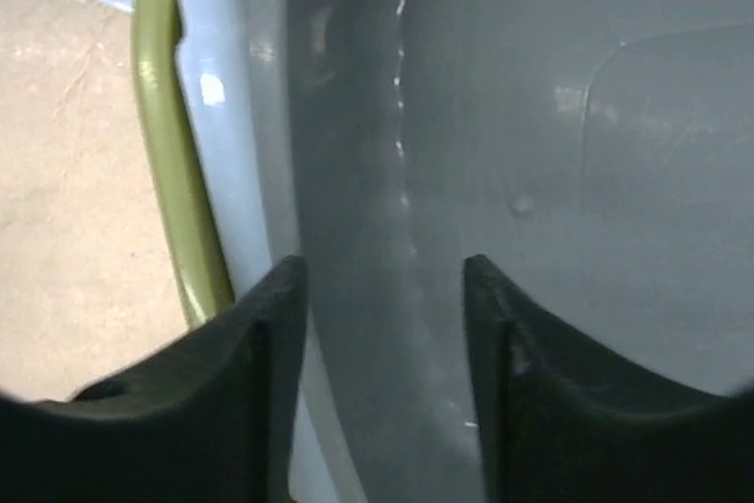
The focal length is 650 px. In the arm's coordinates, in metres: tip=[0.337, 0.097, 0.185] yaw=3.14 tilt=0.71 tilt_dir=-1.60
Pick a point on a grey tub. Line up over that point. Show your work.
Grey tub: at (582, 41)
Going straight down, the gripper lands at: (382, 213)
Offset right in the picture: about 0.065 m
Offset up in the picture: about 0.054 m
Picture right, in the arm's axes = (cos(yaw), sin(yaw)) = (cos(3.14), sin(3.14)) = (-1.000, 0.002)
Picture up, in the arm's axes = (-sin(yaw), cos(yaw)) = (-0.002, -1.000)
Move = offset right * picture right + offset up * picture up = 0.065 * (-1.000, 0.002) + 0.054 * (-0.002, -1.000) = (-0.065, -0.054) m
New position = tip + move = (0.337, 0.097) + (-0.065, -0.054) = (0.272, 0.043) m
Length of the move = sqrt((-0.065)^2 + (-0.054)^2) = 0.085 m
Lined up to begin with (within 0.02 m)? 0.085 >= 0.02, so no
